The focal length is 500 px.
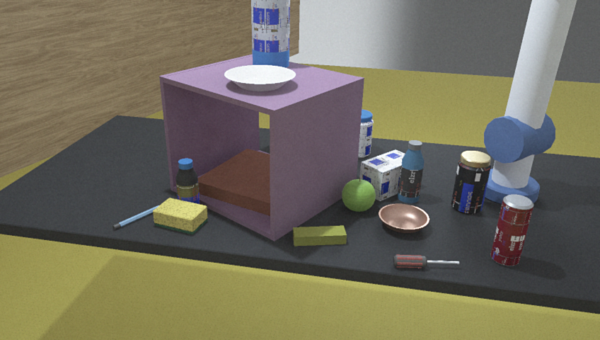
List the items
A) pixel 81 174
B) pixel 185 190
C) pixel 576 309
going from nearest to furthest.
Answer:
pixel 576 309 → pixel 185 190 → pixel 81 174

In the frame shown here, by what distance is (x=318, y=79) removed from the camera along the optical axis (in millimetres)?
1099

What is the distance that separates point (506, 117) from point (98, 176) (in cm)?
100.0

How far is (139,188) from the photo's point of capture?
122.5 cm

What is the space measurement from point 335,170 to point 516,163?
42.5 centimetres

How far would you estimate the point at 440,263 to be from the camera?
95.5 centimetres

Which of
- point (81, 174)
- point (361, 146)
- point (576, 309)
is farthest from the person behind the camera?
point (361, 146)

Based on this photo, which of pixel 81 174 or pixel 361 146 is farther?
pixel 361 146

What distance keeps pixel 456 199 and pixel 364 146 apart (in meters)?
0.33

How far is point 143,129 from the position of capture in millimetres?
1576

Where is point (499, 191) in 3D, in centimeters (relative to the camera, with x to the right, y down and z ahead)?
(47.0, 5.1, 117.8)

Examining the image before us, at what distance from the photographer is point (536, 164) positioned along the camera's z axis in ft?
4.59

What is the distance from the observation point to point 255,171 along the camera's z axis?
4.015 feet

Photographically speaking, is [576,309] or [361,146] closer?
[576,309]

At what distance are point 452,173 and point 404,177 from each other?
23.8 cm

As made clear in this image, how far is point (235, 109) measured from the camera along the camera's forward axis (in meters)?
1.29

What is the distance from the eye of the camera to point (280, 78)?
1.07 meters

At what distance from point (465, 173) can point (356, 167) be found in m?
0.25

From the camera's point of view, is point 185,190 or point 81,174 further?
point 81,174

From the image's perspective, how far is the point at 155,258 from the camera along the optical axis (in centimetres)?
228.1

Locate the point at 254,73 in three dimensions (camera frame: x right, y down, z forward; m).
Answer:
(-0.100, -0.211, 1.093)

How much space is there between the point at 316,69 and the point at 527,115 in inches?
19.10

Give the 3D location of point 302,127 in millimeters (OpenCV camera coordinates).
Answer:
(5, -83, 990)
